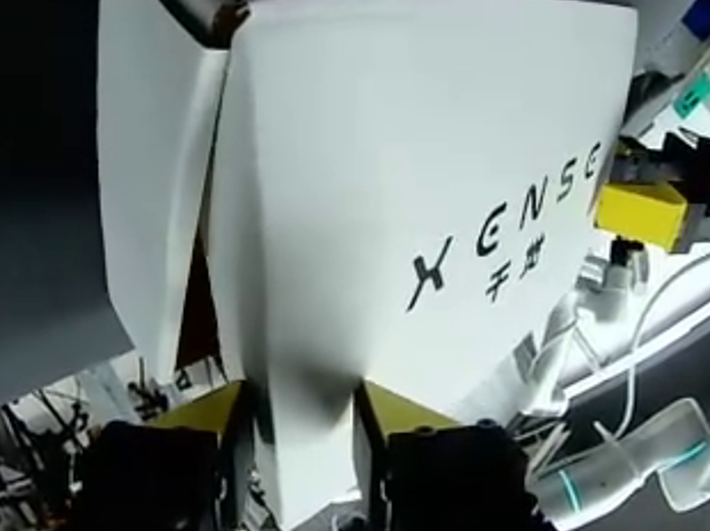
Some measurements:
Need depth of the box located at (397, 127) from the camera. Answer in a sentence. The picture puts the box located at (397, 127) at a depth of 9.1cm.
How far is the spot at pixel (388, 378) away from the box located at (397, 127)? Answer in a sentence. From the spot at pixel (388, 378) to the box located at (397, 127) it is 7.1cm.
Can you see whether the spot at pixel (1, 426) or the spot at pixel (388, 378) is farther from the camera? Answer in a sentence. Between the spot at pixel (388, 378) and the spot at pixel (1, 426), the one that lies farther from the camera is the spot at pixel (1, 426).
Where along the depth axis is the spot at pixel (69, 335), counting from the camera? Answer in a sentence. From the lens, the spot at pixel (69, 335) is about 18.1cm away.
Of the spot at pixel (688, 316) and the spot at pixel (509, 78), which has the smaller depth? Answer in a sentence. In the depth comparison of the spot at pixel (688, 316) and the spot at pixel (509, 78), the closer one is the spot at pixel (509, 78).
